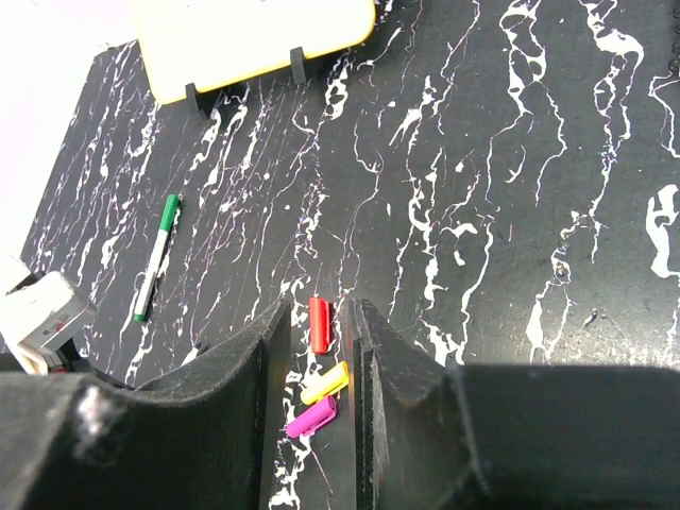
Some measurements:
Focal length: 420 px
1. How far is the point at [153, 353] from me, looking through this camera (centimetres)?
41.6 cm or so.
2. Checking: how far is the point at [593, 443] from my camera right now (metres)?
The point at [593, 443] sits about 0.030 m away.
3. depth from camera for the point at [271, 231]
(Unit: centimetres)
It's 37.8 cm away.
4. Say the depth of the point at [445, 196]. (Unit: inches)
Its depth is about 11.7 in.
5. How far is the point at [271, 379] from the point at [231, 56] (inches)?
roughly 16.0 in
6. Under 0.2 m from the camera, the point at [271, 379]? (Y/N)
Y
